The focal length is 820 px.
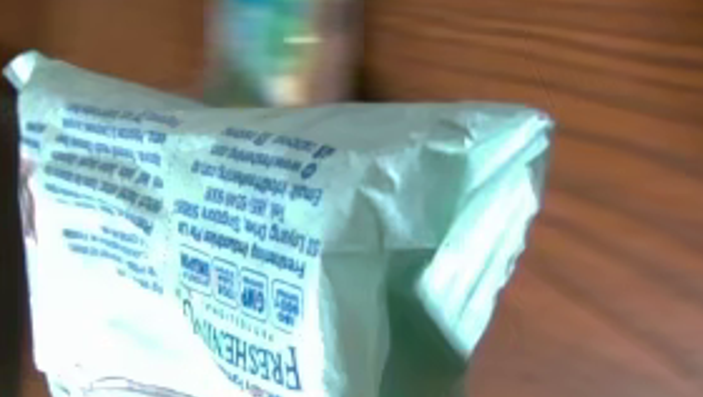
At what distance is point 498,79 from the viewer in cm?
26.9

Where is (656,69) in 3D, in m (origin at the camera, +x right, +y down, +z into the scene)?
(0.084, -0.035, 0.226)

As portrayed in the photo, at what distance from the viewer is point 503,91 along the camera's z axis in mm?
267

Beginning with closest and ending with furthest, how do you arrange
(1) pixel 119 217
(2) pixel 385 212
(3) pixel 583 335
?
(2) pixel 385 212 < (1) pixel 119 217 < (3) pixel 583 335

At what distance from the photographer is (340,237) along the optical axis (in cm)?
7.9

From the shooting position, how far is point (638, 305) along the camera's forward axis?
8.99 inches

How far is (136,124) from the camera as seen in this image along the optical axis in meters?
0.109

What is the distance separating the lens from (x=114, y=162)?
11.2 centimetres

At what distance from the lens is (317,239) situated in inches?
3.17

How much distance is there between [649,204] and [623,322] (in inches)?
1.36

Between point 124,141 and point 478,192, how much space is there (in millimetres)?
52

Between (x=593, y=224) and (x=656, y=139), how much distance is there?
1.22 inches

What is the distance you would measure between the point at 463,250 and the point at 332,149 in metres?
0.017

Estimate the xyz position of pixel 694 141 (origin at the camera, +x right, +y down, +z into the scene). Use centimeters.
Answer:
(9.1, -1.5, 21.7)

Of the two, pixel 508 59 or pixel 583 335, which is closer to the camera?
pixel 583 335

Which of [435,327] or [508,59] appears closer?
[435,327]

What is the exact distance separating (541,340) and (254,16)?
166 millimetres

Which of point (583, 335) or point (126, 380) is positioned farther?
point (583, 335)

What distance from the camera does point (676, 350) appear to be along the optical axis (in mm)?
219

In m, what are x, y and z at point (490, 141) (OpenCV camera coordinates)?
(0.014, -0.005, 0.081)

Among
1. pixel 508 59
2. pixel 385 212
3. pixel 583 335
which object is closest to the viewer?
pixel 385 212

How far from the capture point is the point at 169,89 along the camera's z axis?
0.447m

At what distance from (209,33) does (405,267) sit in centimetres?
35.3
